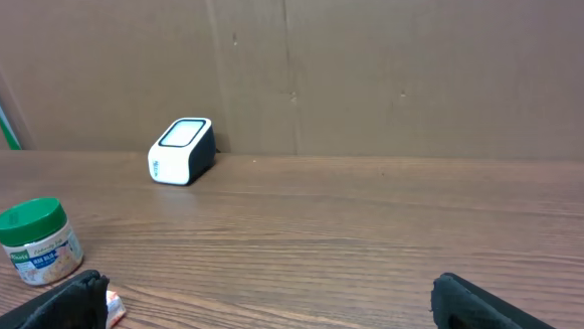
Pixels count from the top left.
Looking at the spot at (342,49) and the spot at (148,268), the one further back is the spot at (342,49).
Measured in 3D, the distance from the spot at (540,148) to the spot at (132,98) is 79.2 cm.
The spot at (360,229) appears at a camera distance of 41.8 cm.
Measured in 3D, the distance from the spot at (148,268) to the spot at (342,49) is 44.3 cm.
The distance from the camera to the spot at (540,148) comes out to 54.3 cm.
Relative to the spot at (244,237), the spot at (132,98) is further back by 29.8 cm.
